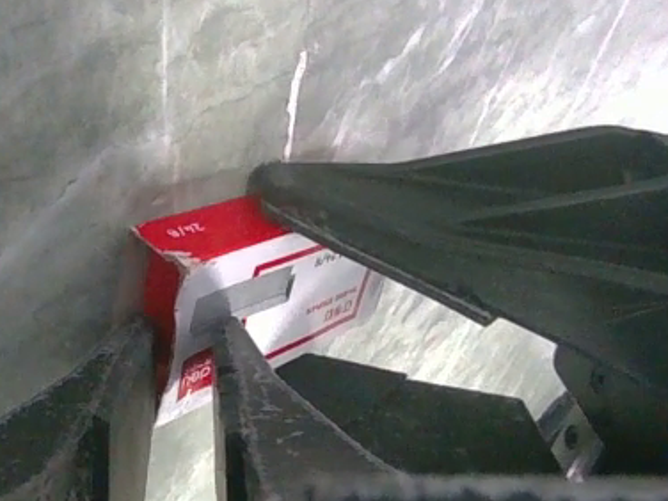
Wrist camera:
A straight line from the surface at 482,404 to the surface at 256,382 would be 9.5 cm long.
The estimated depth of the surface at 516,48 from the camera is 23.1 cm.
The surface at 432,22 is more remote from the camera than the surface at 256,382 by 8.2 cm.
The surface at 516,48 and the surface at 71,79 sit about 15.5 cm from each other.
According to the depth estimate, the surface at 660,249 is 14.8 cm from the camera.
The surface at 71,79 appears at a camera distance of 11.0 cm.
